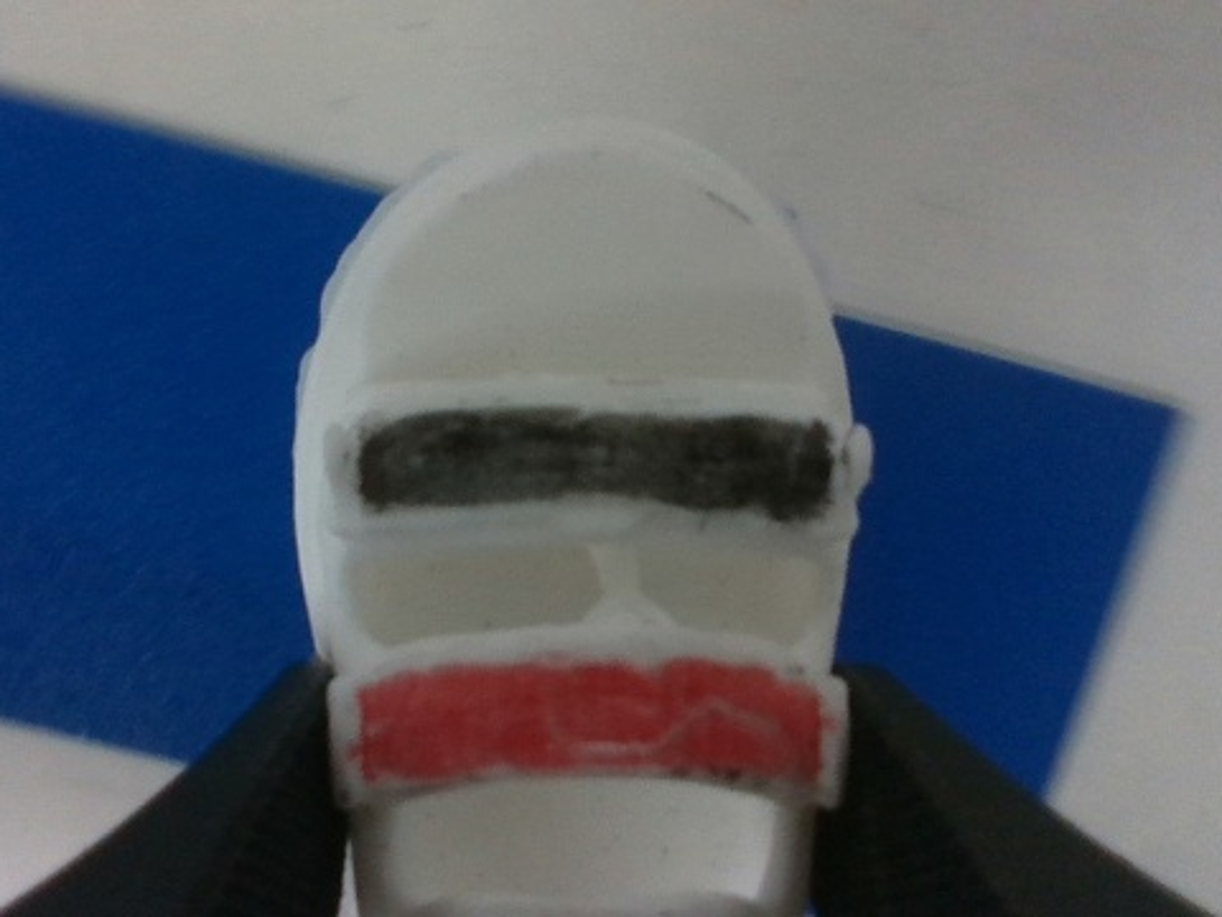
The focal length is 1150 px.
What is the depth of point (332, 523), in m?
0.10
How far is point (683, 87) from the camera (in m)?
0.17
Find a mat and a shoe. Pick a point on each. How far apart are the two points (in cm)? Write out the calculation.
Mat: at (77, 436), depth ≈ 17.6 cm
Shoe: at (571, 510), depth ≈ 9.5 cm
Gap across the image ≈ 7.0 cm
Depth gap = 17.6 - 9.5 = 8.1 cm
Straight-line distance = √(gap across the image² + depth gap²) = √(7.0² + 8.1²) = 10.7 cm
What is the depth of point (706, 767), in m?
0.09
